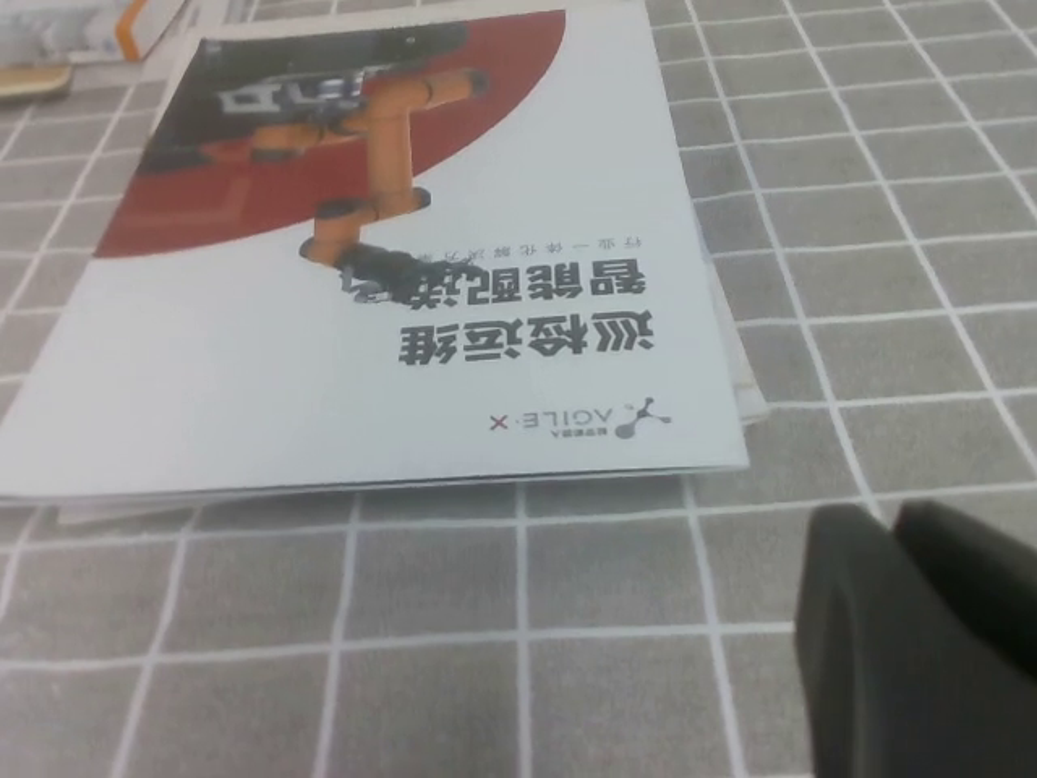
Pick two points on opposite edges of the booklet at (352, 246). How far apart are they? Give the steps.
Actual size ≈ 20.9 cm
Edge pixels: (94, 259), (698, 230)
Size in pixels = √((698 − 94)² + (259 − 230)²) = 605 px
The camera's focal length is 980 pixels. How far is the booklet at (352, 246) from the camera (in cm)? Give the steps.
Distance from the camera = focal length × actual size / size in pixels = 980 × 20.9 / 605 = 33.9 cm
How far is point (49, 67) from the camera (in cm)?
48.7
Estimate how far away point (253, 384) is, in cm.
29.3
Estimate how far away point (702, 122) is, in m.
0.419
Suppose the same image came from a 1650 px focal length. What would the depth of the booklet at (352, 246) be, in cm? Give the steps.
Distance from the camera = focal length × actual size / size in pixels = 1650 × 20.9 / 605 = 57.0 cm
